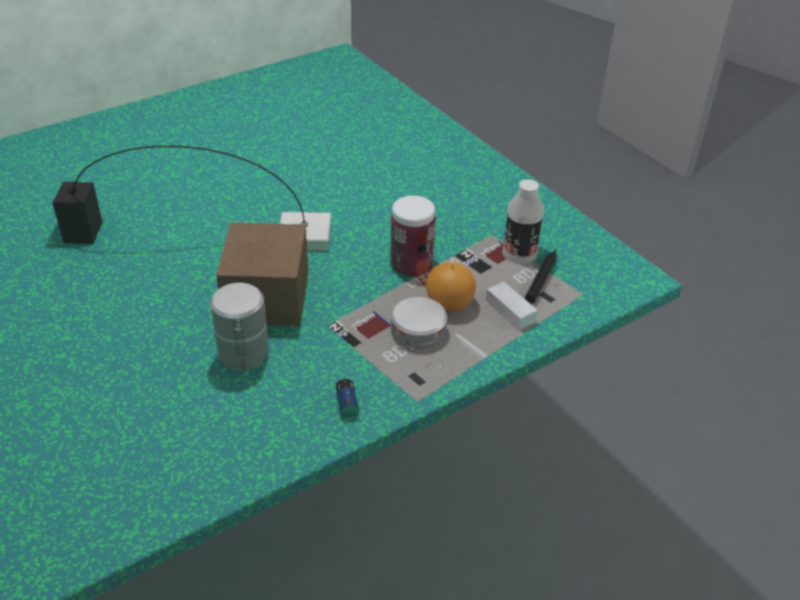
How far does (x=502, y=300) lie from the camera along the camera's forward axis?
141.2 cm

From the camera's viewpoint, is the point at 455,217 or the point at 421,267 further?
the point at 455,217

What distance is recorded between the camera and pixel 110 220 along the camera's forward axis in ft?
5.21

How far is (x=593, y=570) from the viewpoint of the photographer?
78.21 inches

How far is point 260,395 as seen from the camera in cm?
128.7

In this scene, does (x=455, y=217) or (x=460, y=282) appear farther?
(x=455, y=217)

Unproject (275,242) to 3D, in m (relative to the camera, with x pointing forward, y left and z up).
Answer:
(1.393, 0.190, 0.088)

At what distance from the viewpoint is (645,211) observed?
3.00m

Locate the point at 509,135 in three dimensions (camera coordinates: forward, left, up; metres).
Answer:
(3.345, -0.401, 0.603)

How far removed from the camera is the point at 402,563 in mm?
1990

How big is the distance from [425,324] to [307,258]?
243 millimetres

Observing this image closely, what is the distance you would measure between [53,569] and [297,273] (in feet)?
1.69

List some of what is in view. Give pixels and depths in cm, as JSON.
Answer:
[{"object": "marker", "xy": [541, 278], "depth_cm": 146.5}, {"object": "block", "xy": [511, 305], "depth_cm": 140.3}]

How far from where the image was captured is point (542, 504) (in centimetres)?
211.5

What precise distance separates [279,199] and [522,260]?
0.46 m

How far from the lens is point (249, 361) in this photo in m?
1.31

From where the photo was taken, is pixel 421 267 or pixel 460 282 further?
pixel 421 267

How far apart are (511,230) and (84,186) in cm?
71.0
